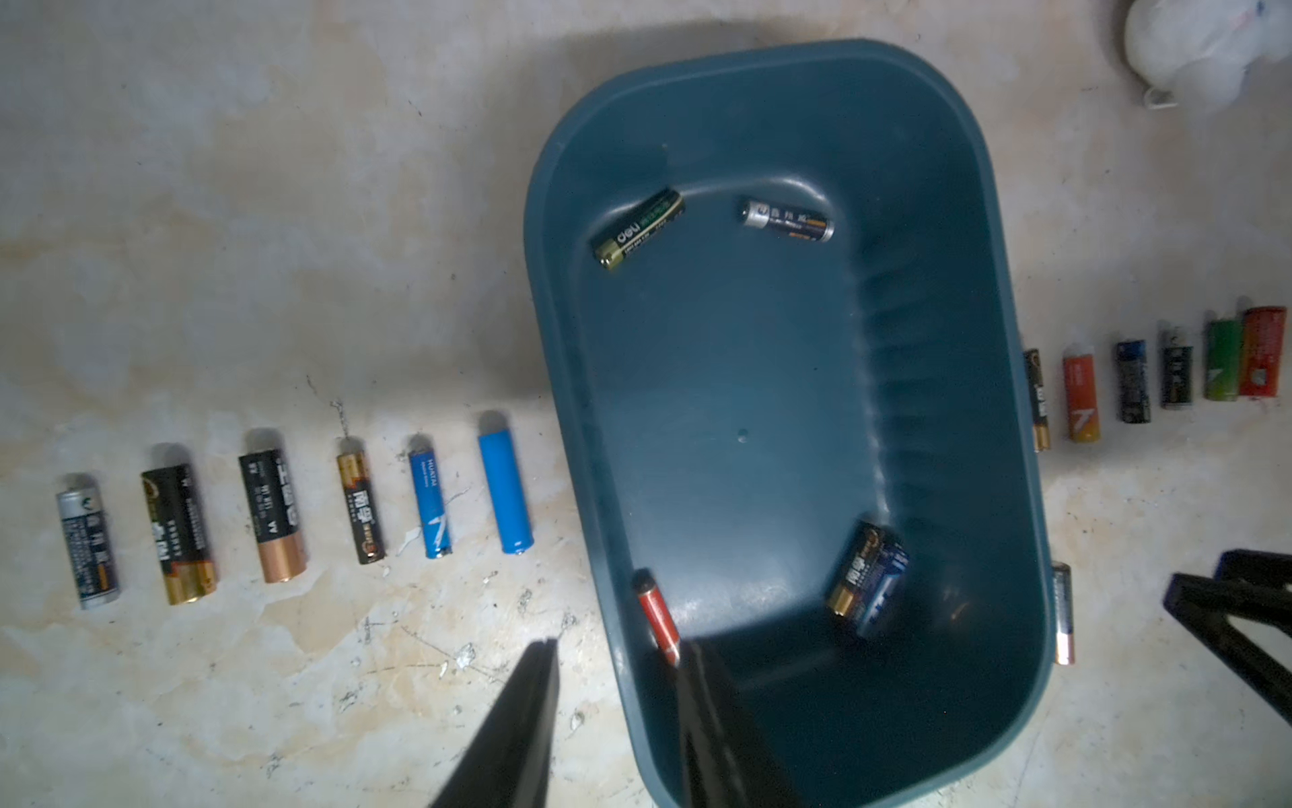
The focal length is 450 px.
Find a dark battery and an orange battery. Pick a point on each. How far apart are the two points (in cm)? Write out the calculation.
Dark battery: pixel (168, 483), depth ≈ 16.8 cm
Orange battery: pixel (1079, 365), depth ≈ 23.9 cm
Offset across the image ≈ 41.4 cm
Depth offset = 23.9 - 16.8 = 7.1 cm
Distance = √(offset across the image² + depth offset²) = √(41.4² + 7.1²) = 42.0 cm
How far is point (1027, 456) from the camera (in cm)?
16.5
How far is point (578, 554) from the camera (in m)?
0.205
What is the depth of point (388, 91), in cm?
18.7
